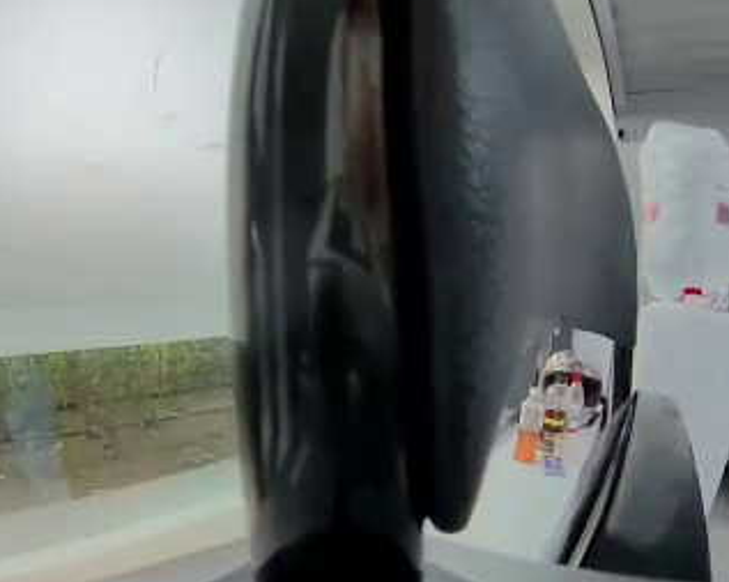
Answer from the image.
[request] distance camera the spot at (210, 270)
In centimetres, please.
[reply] 36.9 centimetres
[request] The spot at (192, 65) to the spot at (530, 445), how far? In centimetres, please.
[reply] 106.7 centimetres
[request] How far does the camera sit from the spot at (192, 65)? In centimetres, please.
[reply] 34.5 centimetres
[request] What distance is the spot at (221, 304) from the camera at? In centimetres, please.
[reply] 37.9 centimetres
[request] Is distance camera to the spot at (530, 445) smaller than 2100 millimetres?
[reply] yes
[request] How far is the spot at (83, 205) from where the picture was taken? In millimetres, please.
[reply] 266 millimetres
